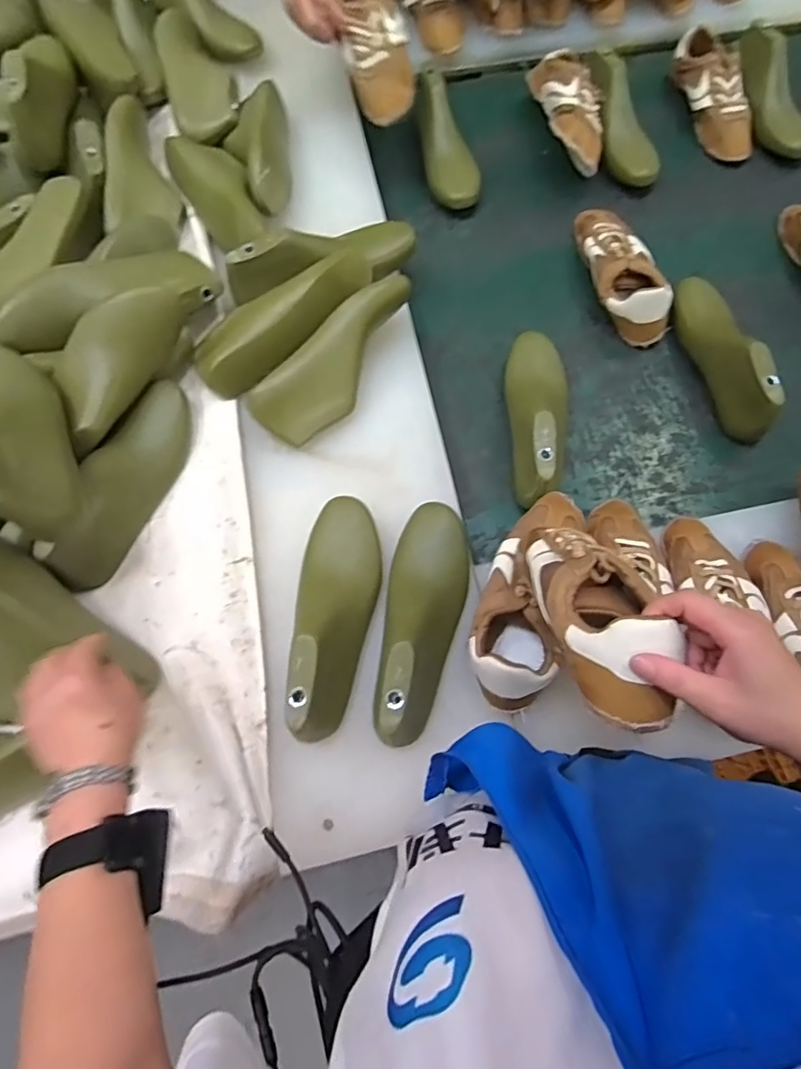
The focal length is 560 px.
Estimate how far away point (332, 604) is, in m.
0.511
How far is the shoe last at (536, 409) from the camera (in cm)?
67.6
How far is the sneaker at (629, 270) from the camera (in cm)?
77.2
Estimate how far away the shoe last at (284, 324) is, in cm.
67.0
